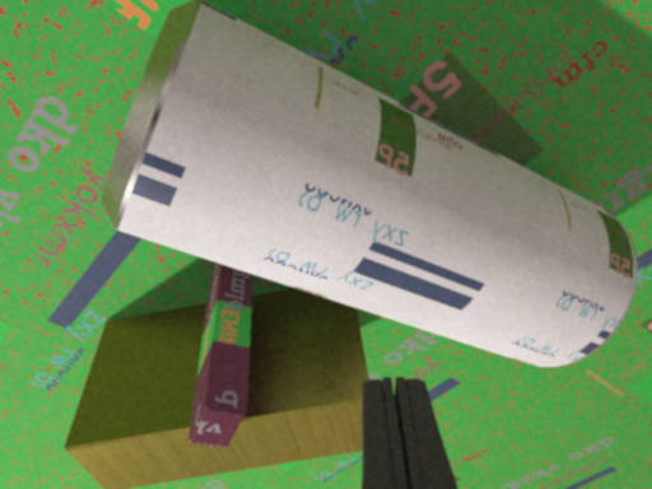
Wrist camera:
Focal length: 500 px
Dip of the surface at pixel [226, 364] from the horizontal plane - 90°
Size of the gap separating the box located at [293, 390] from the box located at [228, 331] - 0.6 cm
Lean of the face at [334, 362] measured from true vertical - 0°
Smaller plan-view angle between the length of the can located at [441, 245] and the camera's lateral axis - 29°
